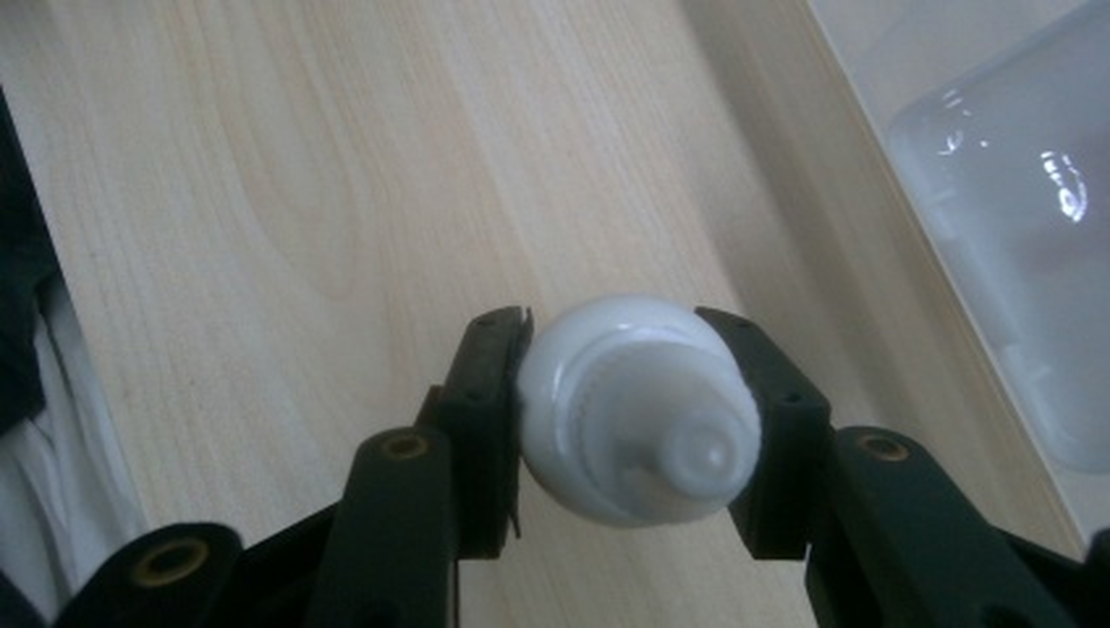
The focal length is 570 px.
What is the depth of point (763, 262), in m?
0.153
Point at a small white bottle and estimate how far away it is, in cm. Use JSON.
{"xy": [634, 409], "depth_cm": 6.9}
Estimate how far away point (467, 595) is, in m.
0.138
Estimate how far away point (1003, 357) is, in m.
0.098
